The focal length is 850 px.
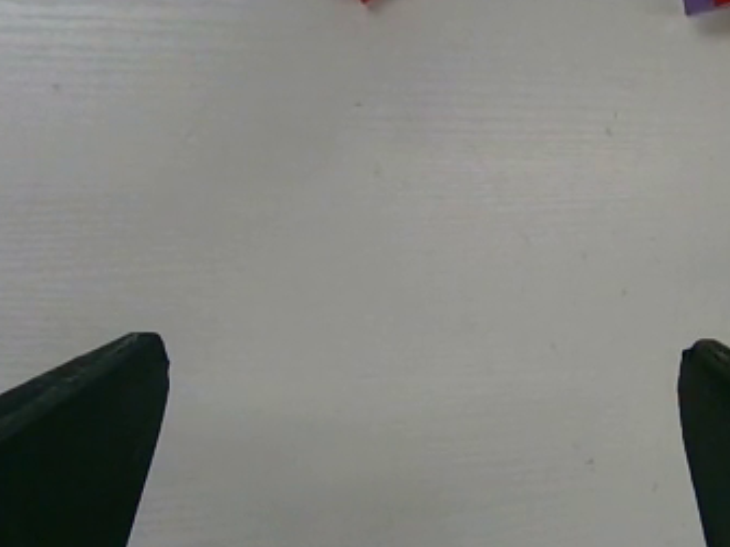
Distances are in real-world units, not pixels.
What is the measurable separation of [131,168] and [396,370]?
0.120 m

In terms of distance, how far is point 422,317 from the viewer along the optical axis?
0.326 meters

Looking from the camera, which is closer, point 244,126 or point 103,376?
point 103,376

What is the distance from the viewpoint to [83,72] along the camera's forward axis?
0.288m

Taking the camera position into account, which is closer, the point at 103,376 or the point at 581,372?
the point at 103,376

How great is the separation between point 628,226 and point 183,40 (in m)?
0.189

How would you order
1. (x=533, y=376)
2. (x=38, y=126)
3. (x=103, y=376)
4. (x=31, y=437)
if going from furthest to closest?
(x=533, y=376) → (x=38, y=126) → (x=103, y=376) → (x=31, y=437)

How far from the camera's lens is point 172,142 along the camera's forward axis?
297 mm

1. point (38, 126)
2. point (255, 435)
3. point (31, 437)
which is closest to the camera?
point (31, 437)

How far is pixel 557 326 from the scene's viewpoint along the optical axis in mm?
341

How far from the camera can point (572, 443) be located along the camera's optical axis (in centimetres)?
34.8

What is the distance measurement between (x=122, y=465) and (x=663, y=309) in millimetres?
274

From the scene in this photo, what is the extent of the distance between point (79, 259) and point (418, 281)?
12.0 cm

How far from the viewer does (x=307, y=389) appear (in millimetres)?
317

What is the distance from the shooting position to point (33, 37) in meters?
0.283

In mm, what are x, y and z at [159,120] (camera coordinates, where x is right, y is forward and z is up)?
(-69, 295, 52)

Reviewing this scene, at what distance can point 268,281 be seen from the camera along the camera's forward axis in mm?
310

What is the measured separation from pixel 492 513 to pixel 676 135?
175 mm

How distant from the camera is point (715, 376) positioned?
0.125 m

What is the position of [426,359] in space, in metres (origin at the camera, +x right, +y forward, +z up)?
(0.024, 0.328, -0.033)

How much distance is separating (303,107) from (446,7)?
68 millimetres

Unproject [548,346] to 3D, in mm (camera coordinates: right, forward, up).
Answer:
(75, 341, -30)

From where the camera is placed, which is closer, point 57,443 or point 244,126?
point 57,443
